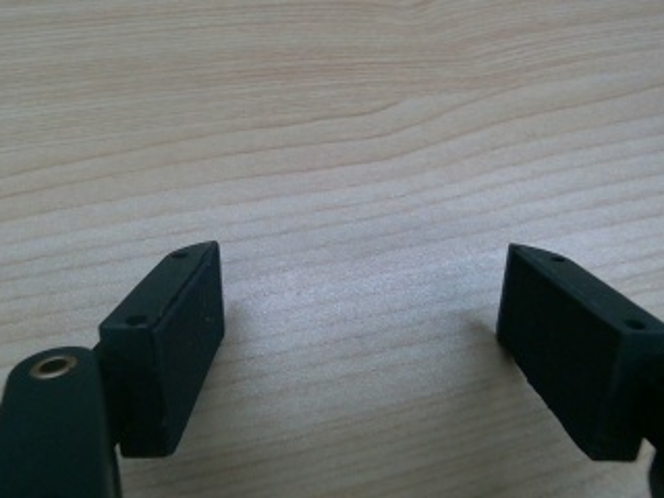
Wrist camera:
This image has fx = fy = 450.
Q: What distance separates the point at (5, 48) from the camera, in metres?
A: About 0.152 metres.
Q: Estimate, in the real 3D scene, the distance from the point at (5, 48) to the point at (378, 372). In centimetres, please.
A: About 16.6 centimetres.
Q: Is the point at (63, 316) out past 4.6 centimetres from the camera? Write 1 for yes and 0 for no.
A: 1
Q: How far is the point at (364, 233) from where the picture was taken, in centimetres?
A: About 12.5 centimetres.
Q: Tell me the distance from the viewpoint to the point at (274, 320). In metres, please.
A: About 0.113 metres.
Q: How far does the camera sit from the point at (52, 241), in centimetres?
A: About 12.0 centimetres.
